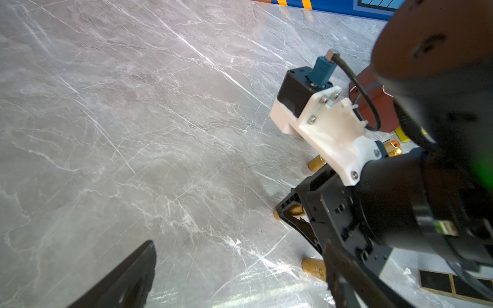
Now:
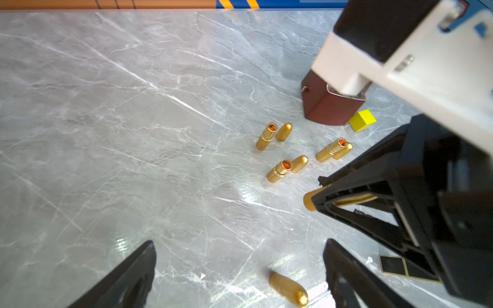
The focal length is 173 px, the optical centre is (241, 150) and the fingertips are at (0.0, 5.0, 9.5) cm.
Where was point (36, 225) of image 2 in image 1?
[97, 159]
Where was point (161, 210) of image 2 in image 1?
[205, 172]
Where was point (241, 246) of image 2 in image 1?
[277, 223]
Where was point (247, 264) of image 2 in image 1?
[281, 242]
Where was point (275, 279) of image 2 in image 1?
[310, 264]
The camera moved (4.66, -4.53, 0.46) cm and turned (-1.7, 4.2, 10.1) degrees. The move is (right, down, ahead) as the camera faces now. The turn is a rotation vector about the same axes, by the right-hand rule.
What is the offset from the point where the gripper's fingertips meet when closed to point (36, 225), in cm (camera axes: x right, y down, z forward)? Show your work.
In image 1: (97, 159)
Lens distortion: small, but non-square pixels can throw off triangulation
Estimated depth ≈ 20.5 cm
Right of the camera ≈ -24.3 cm
Down from the camera ≈ 8.4 cm
From the fingertips = (right, down, depth) − fingertips = (-24.3, 8.4, 20.5) − (0.0, 5.0, 9.5) = (-24.3, 3.4, 11.0) cm
Between the fingers? no
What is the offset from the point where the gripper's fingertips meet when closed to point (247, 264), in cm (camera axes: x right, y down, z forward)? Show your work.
In image 1: (281, 242)
Lens distortion: small
Corrected for the turn = (281, 242) rotated by (1.7, -4.2, -10.1) degrees = (282, 227)
Disparity in y = 227 − 264 = -37 px
Pixels from centre = 227 − 150 = 77 px
Depth = (focal length × move down − pixels from centre × move ahead) / disparity = (173 × (-4.53) − 77 × 0.46) / (-37) = (-783.69 − 35.42) / (-37) = -819.11 / (-37) = 22.1 cm
Right of the camera ≈ 0.8 cm
Down from the camera ≈ 13.6 cm
From the fingertips = (right, down, depth) − fingertips = (0.8, 13.6, 22.1) − (0.0, 5.0, 9.5) = (0.8, 8.6, 12.6) cm
Between the fingers? no
